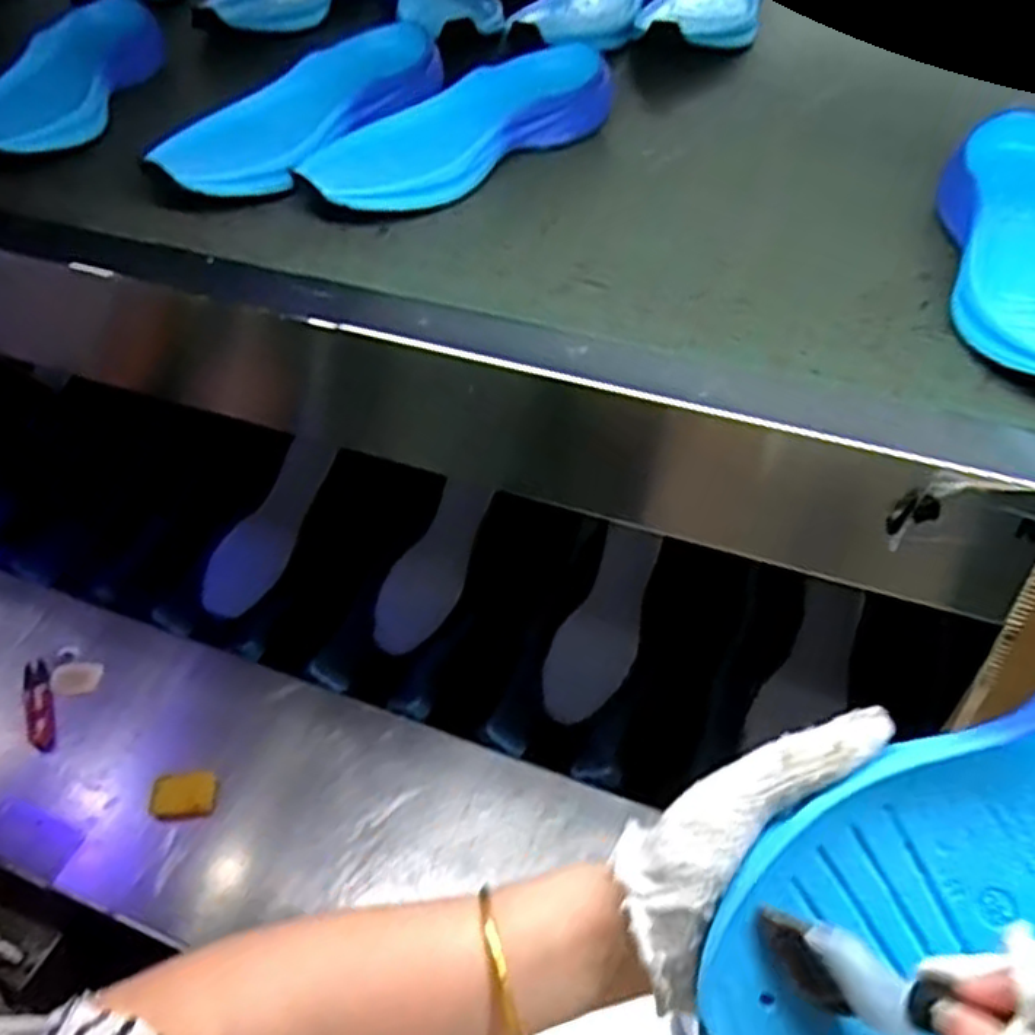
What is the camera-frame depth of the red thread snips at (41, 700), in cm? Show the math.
Edge pixels: (34, 660), (45, 753)
Actual size across the line of sight ≈ 8.7 cm
Size in pixels = √((45 − 34)² + (753 − 660)²) = 94 px
Focal length ≈ 890 px
Depth = focal length × actual size ÷ size in pixels = 890 × 8.7 ÷ 94 = 82.4 cm
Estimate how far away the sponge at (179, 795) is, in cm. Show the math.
Edge pixels: (149, 798), (218, 791)
Actual size across the line of sight ≈ 5.8 cm
Size in pixels = √((218 − 149)² + (798 − 791)²) = 69 px
Depth = focal length × actual size ÷ size in pixels = 890 × 5.8 ÷ 69 = 74.8 cm
